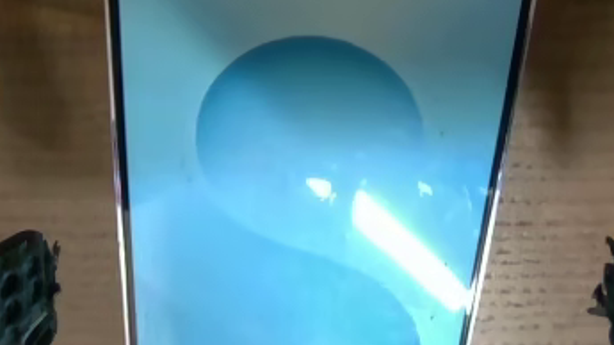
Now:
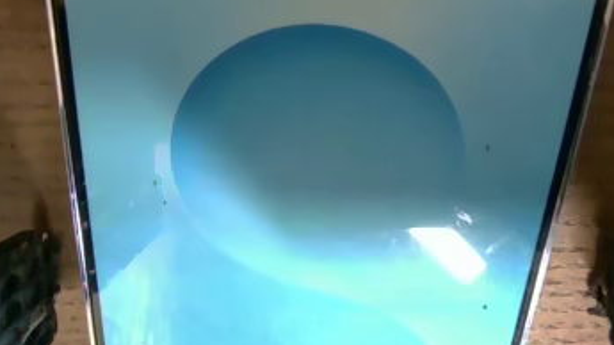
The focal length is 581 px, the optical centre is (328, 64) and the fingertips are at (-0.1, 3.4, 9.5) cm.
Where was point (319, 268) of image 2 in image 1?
[311, 235]
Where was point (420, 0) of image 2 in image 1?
[387, 20]
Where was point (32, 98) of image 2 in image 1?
[85, 96]
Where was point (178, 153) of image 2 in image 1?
[201, 138]
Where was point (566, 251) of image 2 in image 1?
[513, 225]
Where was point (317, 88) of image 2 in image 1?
[310, 87]
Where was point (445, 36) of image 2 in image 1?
[407, 45]
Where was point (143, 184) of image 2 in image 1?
[171, 162]
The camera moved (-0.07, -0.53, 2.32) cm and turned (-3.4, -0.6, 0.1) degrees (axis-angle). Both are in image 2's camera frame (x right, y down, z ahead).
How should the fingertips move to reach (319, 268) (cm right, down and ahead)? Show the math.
Same point in image 1: (311, 235)
Lens distortion: small
With the camera's turn undone = (311, 235) rotated by (3.4, 0.6, -0.1) degrees = (318, 198)
Shift in y = 198 − 268 = -70 px
Pixels from centre = 198 − 64 = 134 px
Depth = (focal length × move down − pixels from centre × move ahead) ÷ shift = (581 × (-0.53) − 134 × 2.32) ÷ (-70) = (-307.93 − 310.88) ÷ (-70) = -618.81 ÷ (-70) = 8.8 cm
Right of the camera = (x − centre x) × depth ÷ focal length = (319 − 328) × 8.8 ÷ 581 = -0.1 cm
Down from the camera = (y − centre y) × depth ÷ focal length = (268 − 64) × 8.8 ÷ 581 = 3.1 cm
From the fingertips = (right, down, depth) − fingertips = (-0.1, 3.1, 8.8) − (-0.1, 3.4, 9.5) = (0.0, -0.3, -0.7) cm
Would the fingertips close on that exact spot? yes
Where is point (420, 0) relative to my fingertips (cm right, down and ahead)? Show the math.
Same point in image 1: (387, 20)
Lens distortion: small
With the camera's turn undone = (387, 20) rotated by (3.4, 0.6, -0.1) degrees = (393, -15)
Shift in x = 393 − 420 = -27 px
Pixels from centre = 393 − 328 = 65 px
Depth = (focal length × move right − pixels from centre × move ahead) ÷ shift = (581 × (-0.07) − 65 × 2.32) ÷ (-27) = (-40.67 − 150.8) ÷ (-27) = -191.47 ÷ (-27) = 7.1 cm
Right of the camera = (x − centre x) × depth ÷ focal length = (420 − 328) × 7.1 ÷ 581 = 1.1 cm
Down from the camera = (y − centre y) × depth ÷ focal length = (0 − 64) × 7.1 ÷ 581 = -0.8 cm
From the fingertips = (right, down, depth) − fingertips = (1.1, -0.8, 7.1) − (-0.1, 3.4, 9.5) = (1.2, -4.2, -2.4) cm
Would the fingertips close on that exact spot? no
